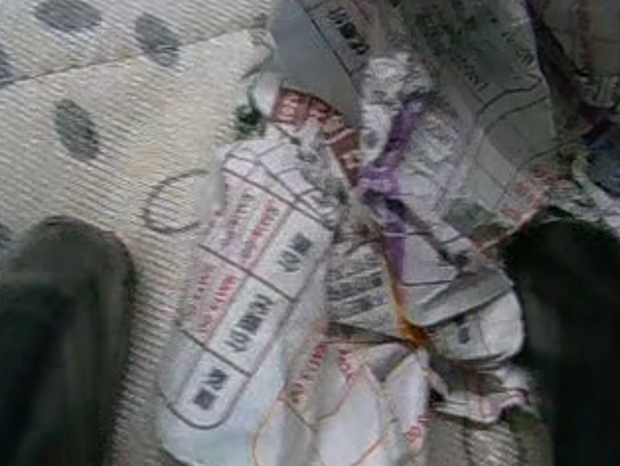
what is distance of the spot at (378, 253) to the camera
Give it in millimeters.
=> 94
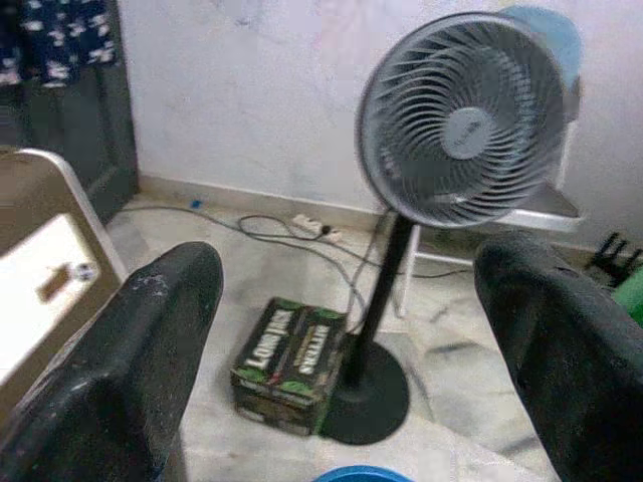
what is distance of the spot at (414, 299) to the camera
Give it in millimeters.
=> 1217
